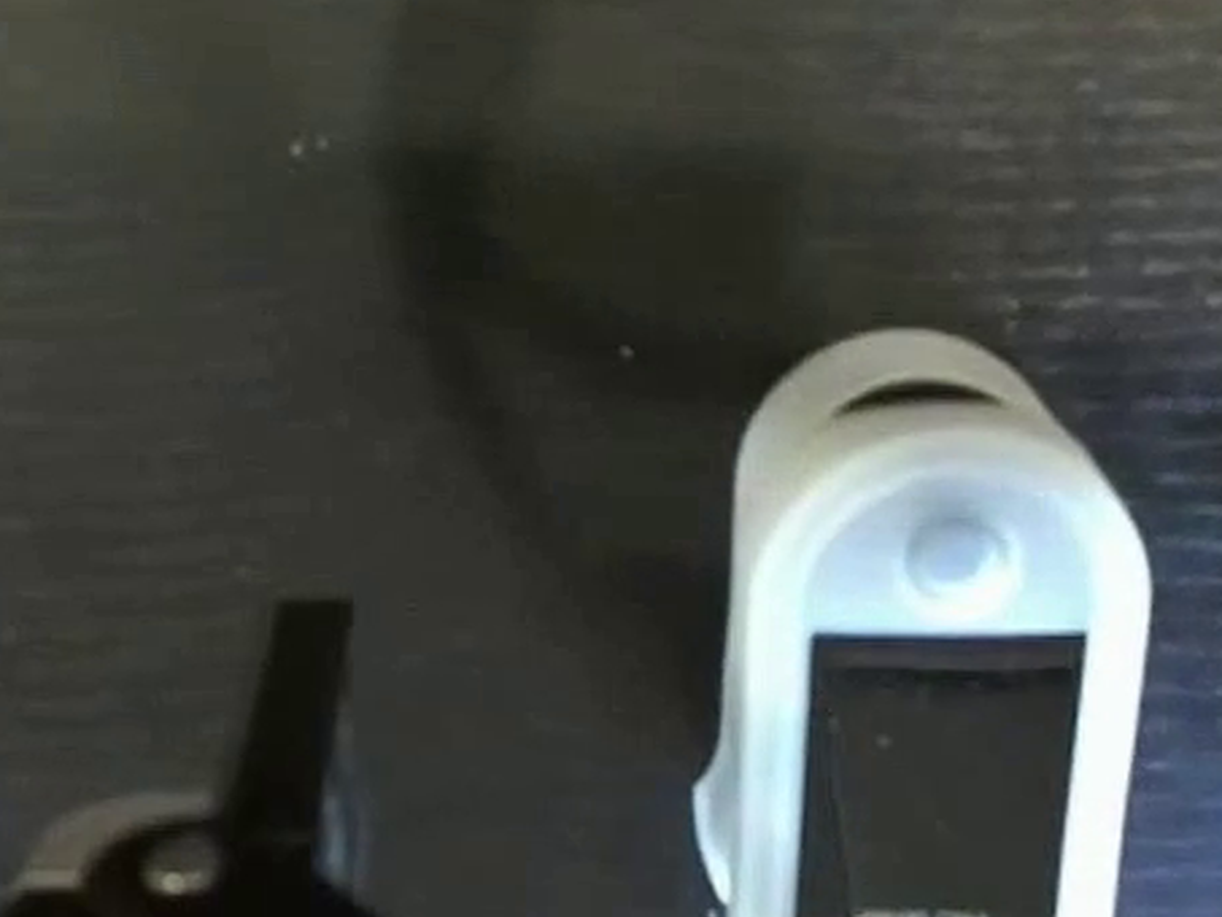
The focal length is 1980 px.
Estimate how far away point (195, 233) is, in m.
0.199
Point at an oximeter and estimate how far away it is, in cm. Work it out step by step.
Position in the image: (940, 559)
Opposite edges: (724, 658), (1137, 706)
Size in pixels = √((1137 - 724)² + (706 - 658)²) = 416 px
Physical size ≈ 3.5 cm
Depth = focal length · physical size / size in pixels = 1980 · 3.5 / 416 = 16.7 cm
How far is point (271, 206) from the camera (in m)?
0.198
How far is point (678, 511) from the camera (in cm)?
20.8
